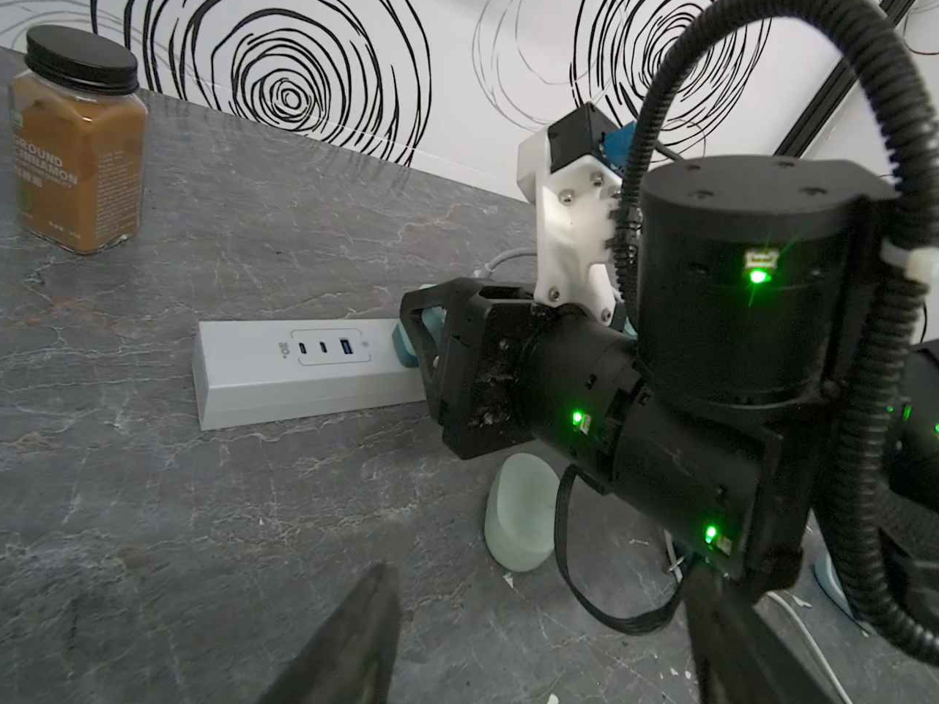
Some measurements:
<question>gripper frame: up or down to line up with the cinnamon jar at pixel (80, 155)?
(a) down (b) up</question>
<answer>b</answer>
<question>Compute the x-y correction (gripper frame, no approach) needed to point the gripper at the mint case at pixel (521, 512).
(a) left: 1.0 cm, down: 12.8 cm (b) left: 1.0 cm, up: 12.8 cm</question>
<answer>a</answer>
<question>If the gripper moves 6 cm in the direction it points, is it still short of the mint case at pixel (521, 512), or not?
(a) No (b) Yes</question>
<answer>b</answer>
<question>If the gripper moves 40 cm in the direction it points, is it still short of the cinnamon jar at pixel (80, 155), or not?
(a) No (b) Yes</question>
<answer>a</answer>
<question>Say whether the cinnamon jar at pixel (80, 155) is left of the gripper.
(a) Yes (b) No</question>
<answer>a</answer>
